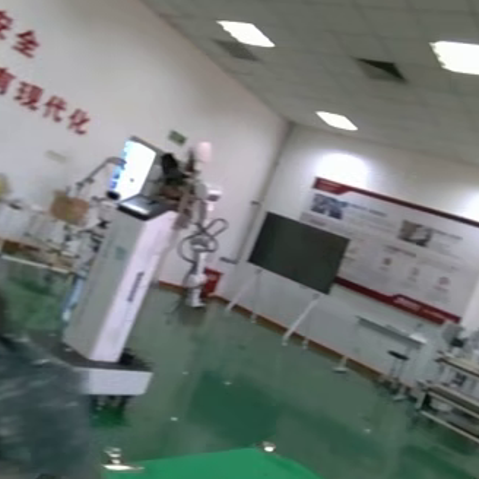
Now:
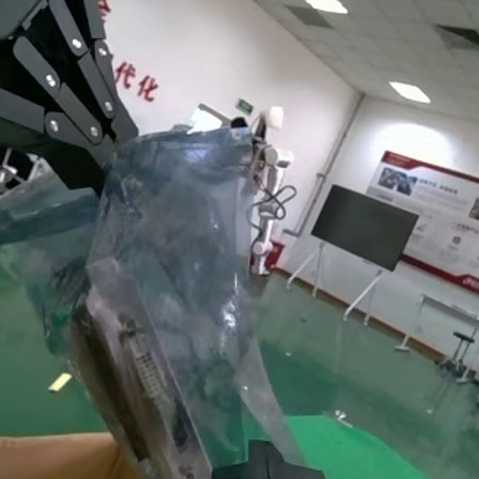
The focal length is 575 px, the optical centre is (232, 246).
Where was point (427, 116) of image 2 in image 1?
[353, 143]
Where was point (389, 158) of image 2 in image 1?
[320, 184]
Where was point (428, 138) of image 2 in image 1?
[356, 164]
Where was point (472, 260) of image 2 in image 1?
[402, 280]
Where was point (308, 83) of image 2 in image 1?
[239, 114]
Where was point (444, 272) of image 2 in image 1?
[377, 293]
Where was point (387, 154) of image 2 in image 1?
[318, 180]
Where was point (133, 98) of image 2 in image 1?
[63, 132]
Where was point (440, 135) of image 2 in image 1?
[367, 161]
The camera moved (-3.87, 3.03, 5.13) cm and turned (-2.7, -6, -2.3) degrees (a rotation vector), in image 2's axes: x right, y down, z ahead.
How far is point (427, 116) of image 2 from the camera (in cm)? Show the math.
Match in image 1: (353, 143)
Lens distortion: small
Corrected for the turn = (353, 143) rotated by (2.7, 6, 2.3) degrees = (424, 118)
Disparity in x = 424 - 427 = -3 px, too small to triangulate
Estimated depth ≈ 882.9 cm
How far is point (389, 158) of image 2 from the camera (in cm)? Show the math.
Match in image 1: (320, 184)
Lens distortion: small
Corrected for the turn = (320, 184) rotated by (2.7, 6, 2.3) degrees = (387, 160)
Disparity in x = 387 - 389 = -2 px, too small to triangulate
Estimated depth ≈ 884.3 cm
